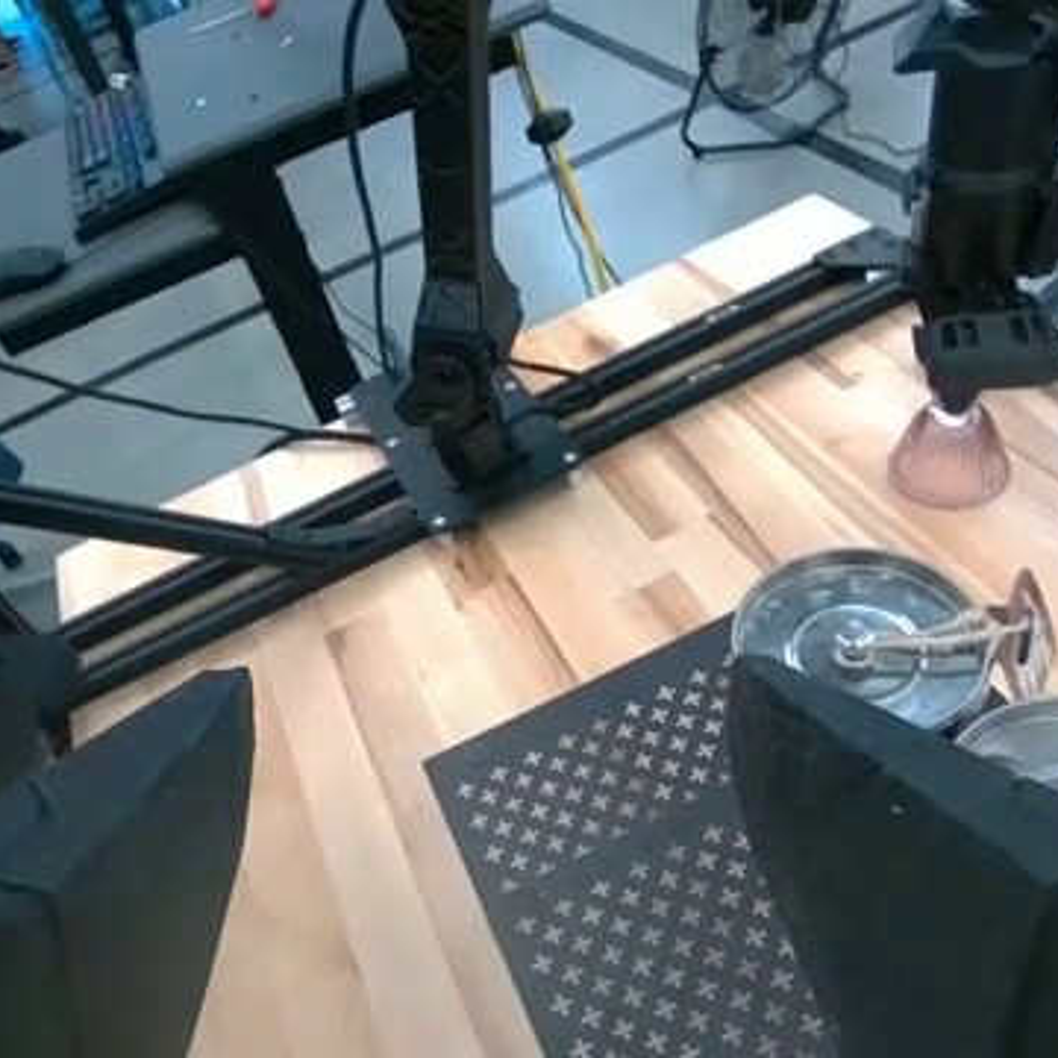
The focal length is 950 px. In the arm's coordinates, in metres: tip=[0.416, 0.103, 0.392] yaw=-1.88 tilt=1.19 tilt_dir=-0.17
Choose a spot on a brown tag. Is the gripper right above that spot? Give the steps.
Brown tag: pixel (1027, 650)
Spot straight below the gripper: below the picture
Gap right in the picture ≈ 0.125 m
Gap up in the picture ≈ 0.119 m
Picture right, in the arm's axes = (cos(yaw), sin(yaw)) = (cos(-1.88), sin(-1.88)) = (-0.304, -0.953)
Picture up, in the arm's axes = (-sin(yaw), cos(yaw)) = (0.953, -0.304)
Move = gap right × picture right + gap up × picture up = 0.125 × (-0.304, -0.953) + 0.119 × (0.953, -0.304) = (0.075, -0.155) m
Goal = tip + move = (0.416, 0.103) + (0.075, -0.155) = (0.491, -0.052) m
Distance to move = √(0.075² + (-0.155)²) = 0.172 m
Lined up (within 0.02 m)? 0.172 ≥ 0.02, so no
